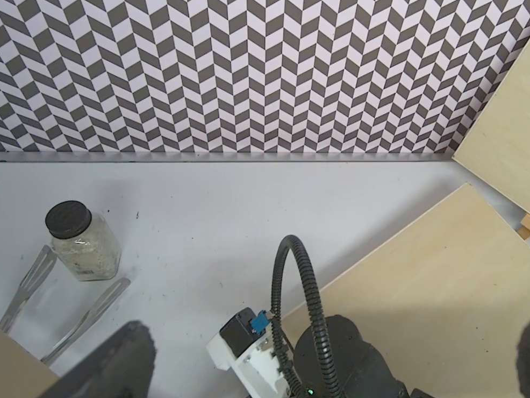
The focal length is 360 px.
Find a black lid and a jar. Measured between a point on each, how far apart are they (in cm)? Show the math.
Black lid: at (69, 217), depth ≈ 44.3 cm
Jar: at (87, 248), depth ≈ 45.1 cm
Offset in the image plane ≈ 4.2 cm
Depth offset = 45.1 - 44.3 = 0.8 cm
Distance = √(offset in the image plane² + depth offset²) = √(4.2² + 0.8²) = 4.3 cm
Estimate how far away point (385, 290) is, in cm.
55.6
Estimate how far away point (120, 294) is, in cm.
50.5
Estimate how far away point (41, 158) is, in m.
0.632
